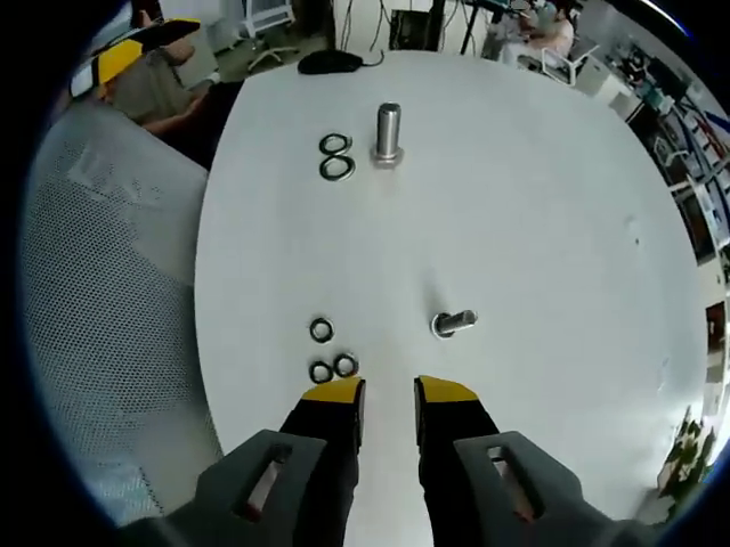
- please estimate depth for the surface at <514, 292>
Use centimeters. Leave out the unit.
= 18.5
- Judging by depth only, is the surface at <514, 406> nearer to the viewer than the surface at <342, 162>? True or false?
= true
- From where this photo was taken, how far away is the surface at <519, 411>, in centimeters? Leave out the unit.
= 15.3
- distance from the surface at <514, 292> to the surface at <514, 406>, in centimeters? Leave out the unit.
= 9.9
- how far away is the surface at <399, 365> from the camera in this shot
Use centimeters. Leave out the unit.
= 16.6
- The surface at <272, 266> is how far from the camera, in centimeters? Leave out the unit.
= 18.7
